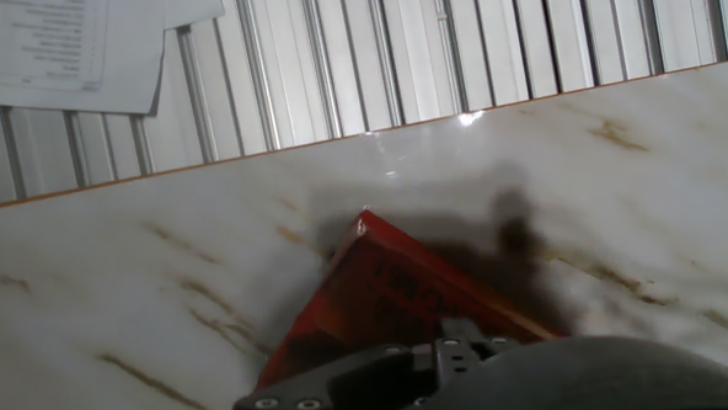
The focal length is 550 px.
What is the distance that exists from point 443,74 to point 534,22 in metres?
0.071

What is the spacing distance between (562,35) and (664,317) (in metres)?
0.209

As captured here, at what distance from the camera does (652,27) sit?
1.254ft

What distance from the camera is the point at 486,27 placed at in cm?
38.3

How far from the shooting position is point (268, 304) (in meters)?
0.391

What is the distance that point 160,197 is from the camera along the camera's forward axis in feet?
1.272

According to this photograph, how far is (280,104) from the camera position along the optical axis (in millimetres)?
387

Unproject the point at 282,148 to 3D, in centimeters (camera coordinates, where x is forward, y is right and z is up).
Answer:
(38.9, -5.7, 4.0)

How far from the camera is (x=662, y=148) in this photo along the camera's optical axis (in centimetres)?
38.5

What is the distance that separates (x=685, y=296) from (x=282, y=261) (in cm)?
28.4

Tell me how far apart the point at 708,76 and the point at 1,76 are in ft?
1.589

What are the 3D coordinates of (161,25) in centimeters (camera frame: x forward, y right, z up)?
(38.2, -13.9, 12.3)

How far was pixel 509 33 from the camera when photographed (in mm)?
383

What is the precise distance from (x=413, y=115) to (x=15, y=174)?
0.281 metres

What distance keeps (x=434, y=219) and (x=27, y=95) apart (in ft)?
0.965

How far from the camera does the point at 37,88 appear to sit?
0.384 meters

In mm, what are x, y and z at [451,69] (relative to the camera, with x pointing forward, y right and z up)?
(385, 61, 94)

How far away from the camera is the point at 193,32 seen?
15.16 inches
